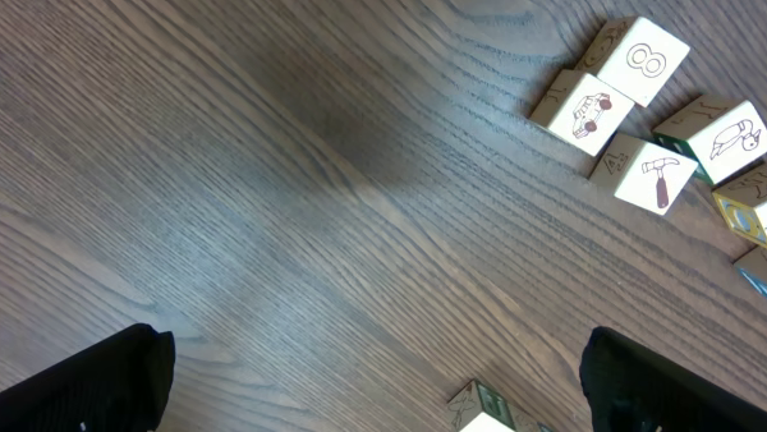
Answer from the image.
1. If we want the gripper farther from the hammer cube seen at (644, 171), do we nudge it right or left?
left
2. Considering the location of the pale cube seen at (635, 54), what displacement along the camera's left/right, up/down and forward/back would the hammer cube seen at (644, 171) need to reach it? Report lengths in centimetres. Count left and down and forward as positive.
[+1.7, -5.2, -1.9]
